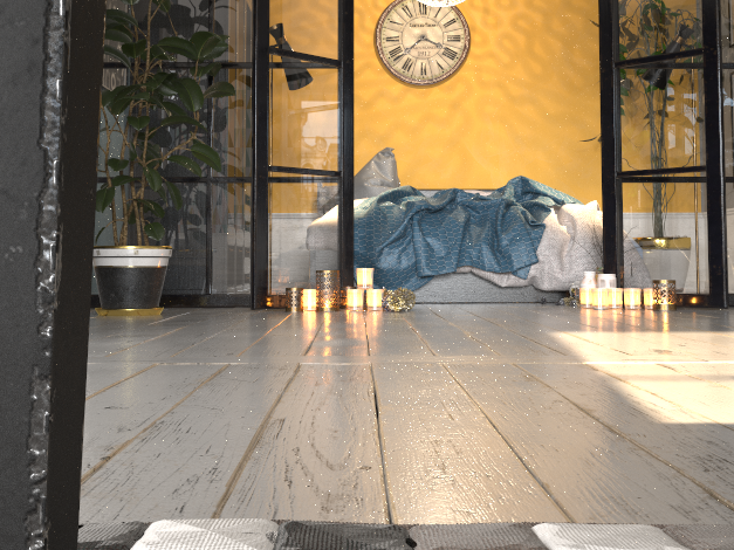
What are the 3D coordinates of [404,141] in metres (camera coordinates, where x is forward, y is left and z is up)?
(7.82, -0.29, 1.02)

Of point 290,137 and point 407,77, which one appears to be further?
point 407,77

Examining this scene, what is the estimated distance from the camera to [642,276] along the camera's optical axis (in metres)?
5.06

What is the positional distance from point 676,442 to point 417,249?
4.23m

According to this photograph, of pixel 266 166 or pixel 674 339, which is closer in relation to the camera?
pixel 674 339

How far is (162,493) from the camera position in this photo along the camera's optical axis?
3.40 feet

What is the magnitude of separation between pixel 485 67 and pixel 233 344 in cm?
540

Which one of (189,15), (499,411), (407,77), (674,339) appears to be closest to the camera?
(499,411)

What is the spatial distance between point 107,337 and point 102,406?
1.51m

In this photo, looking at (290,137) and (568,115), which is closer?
(290,137)

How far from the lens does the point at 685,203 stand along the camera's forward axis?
488cm

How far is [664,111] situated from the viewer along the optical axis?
4947 millimetres

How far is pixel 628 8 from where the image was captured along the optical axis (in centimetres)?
507

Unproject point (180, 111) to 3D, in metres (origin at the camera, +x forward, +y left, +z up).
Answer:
(4.57, 0.83, 0.73)

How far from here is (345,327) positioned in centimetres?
362

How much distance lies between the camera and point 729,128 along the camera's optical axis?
5183 millimetres

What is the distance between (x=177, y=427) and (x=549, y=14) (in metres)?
6.96

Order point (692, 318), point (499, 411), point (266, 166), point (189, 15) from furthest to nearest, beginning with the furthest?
point (189, 15) > point (266, 166) > point (692, 318) > point (499, 411)

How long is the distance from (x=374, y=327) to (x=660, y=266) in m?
1.95

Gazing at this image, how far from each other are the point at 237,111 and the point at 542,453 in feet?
13.6

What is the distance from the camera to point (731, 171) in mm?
5188

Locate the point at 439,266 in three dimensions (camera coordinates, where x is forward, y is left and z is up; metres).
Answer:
(5.51, -0.39, 0.05)

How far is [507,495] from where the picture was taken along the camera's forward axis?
3.35 feet
